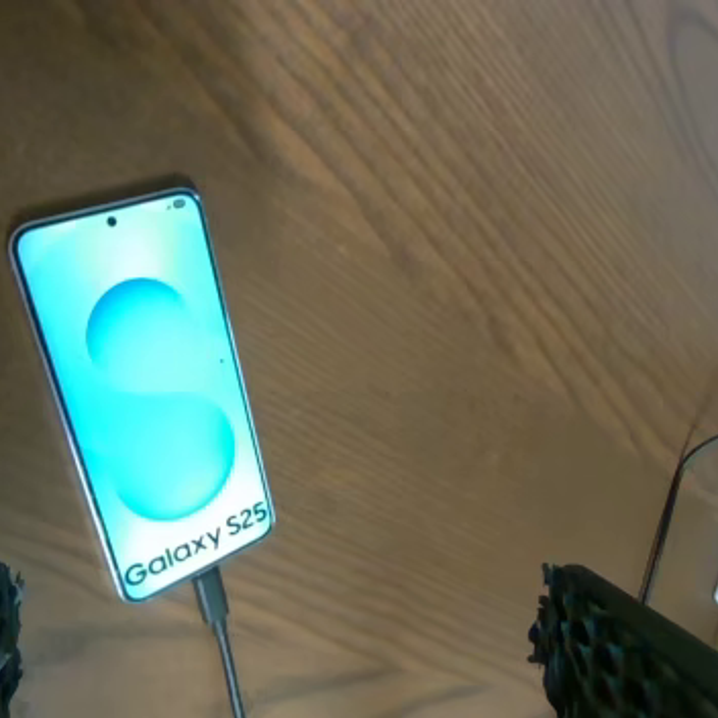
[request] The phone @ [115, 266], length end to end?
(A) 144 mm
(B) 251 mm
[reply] (A)
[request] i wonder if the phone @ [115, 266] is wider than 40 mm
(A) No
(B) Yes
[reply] (B)
